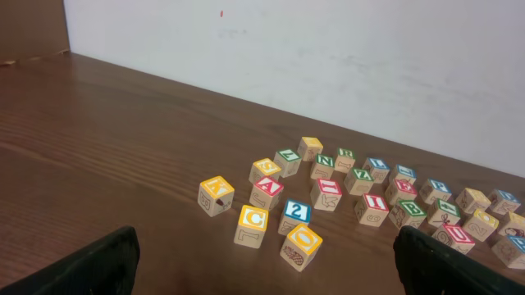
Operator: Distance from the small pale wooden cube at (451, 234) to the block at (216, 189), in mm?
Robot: 300
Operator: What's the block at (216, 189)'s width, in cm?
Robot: 4.4
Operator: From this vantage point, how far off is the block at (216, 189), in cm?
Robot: 30.4
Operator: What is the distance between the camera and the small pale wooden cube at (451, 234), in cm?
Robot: 33.4
